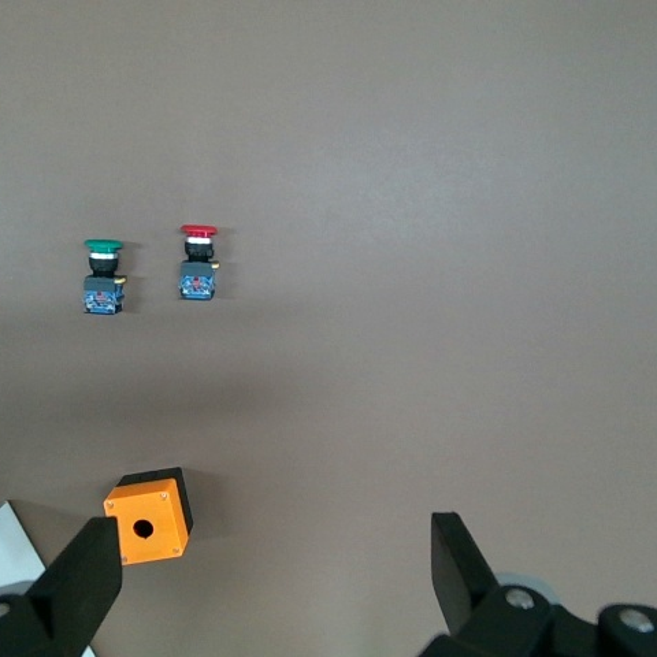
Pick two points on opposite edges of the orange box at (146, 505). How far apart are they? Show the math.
Physical span ≈ 9.4 cm
Edge pixels: (141, 474), (155, 559)
Apparent span = √((155 − 141)² + (559 − 474)²) = 86 px
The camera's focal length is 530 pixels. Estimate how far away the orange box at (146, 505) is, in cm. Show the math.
Distance = focal length × physical span / apparent span = 530 × 9.4 / 86 = 57.9 cm
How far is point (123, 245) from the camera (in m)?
0.581
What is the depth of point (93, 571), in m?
0.131
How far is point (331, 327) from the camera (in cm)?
60.0
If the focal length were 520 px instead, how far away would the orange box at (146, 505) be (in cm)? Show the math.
Distance = focal length × physical span / apparent span = 520 × 9.4 / 86 = 56.8 cm
